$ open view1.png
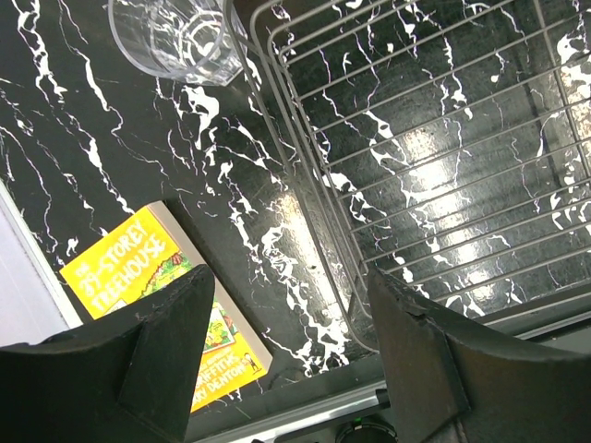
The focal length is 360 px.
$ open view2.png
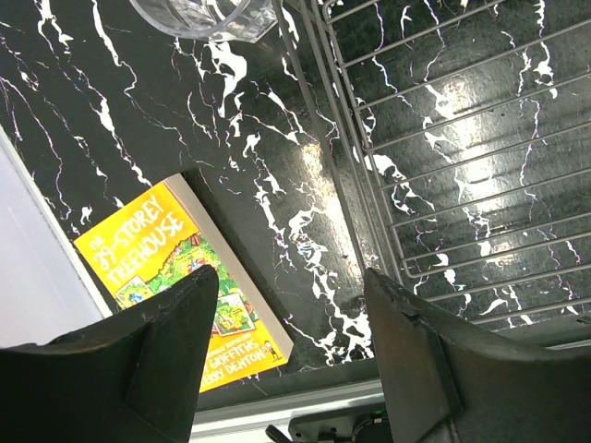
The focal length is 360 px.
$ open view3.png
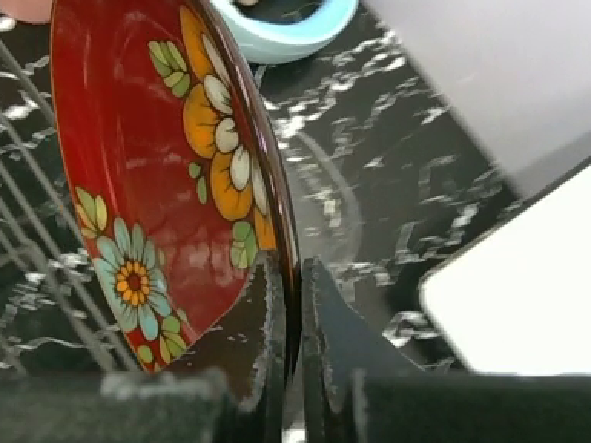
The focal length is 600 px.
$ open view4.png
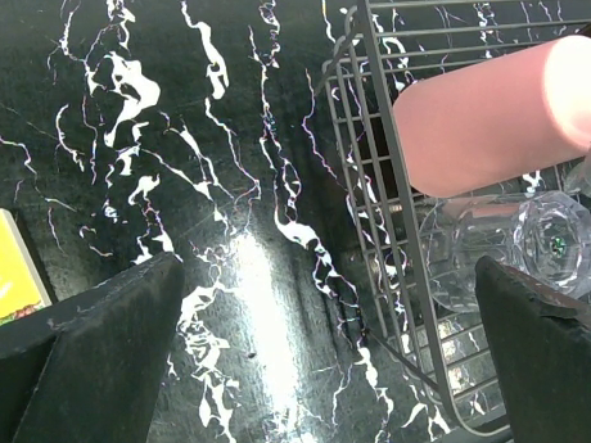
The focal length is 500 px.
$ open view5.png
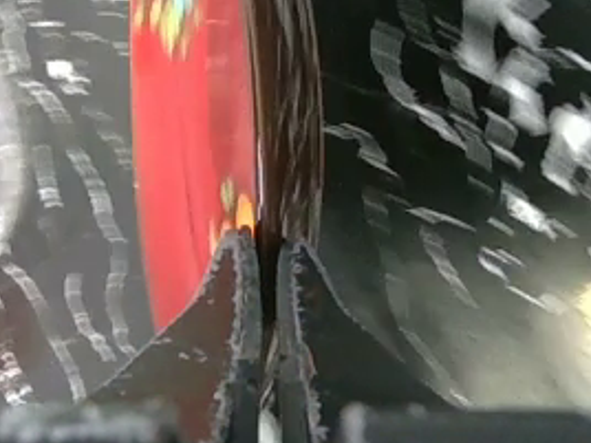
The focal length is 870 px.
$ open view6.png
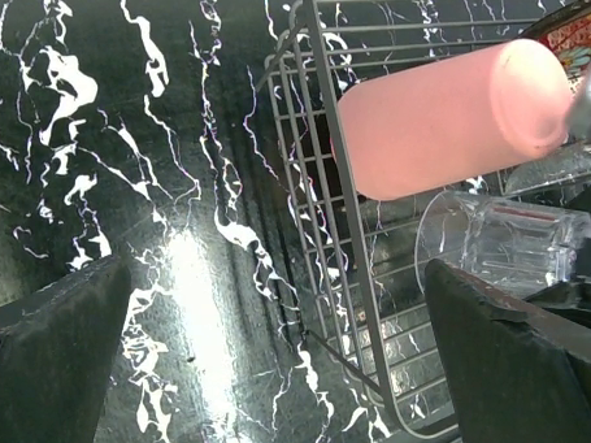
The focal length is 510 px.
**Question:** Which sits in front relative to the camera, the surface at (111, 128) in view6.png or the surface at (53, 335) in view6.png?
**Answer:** The surface at (53, 335) in view6.png is closest.

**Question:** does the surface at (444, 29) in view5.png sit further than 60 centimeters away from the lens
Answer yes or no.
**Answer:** no

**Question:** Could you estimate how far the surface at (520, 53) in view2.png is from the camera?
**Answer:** Maybe 24.3 centimeters.

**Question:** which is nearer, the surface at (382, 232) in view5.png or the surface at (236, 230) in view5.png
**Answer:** It's the surface at (236, 230) in view5.png.

